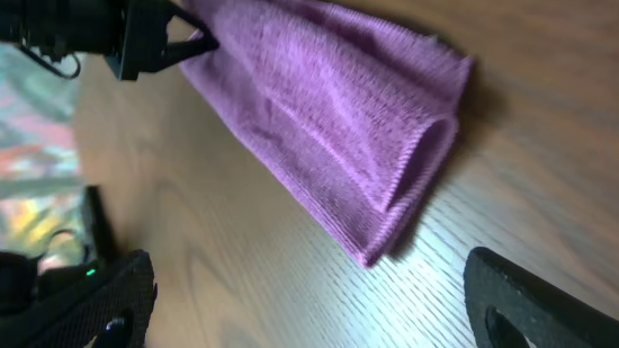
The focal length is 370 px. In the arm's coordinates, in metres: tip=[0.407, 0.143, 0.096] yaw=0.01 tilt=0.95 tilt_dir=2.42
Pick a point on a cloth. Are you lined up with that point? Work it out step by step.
Cloth: pixel (331, 87)
Where the gripper would land if it went straight down: (469, 243)
Gap right in the picture ≈ -0.063 m
Gap up in the picture ≈ 0.082 m
Picture right, in the arm's axes = (cos(yaw), sin(yaw)) = (cos(0.01), sin(0.01)) = (1.000, 0.010)
Picture up, in the arm's axes = (-sin(yaw), cos(yaw)) = (-0.010, 1.000)
Move = gap right × picture right + gap up × picture up = -0.063 × (1.000, 0.010) + 0.082 × (-0.010, 1.000) = (-0.064, 0.081) m
New position = tip + move = (0.407, 0.143) + (-0.064, 0.081) = (0.343, 0.224) m
Length of the move = √((-0.064)² + 0.081²) = 0.103 m
Lined up (within 0.02 m)? 0.103 ≥ 0.02, so no
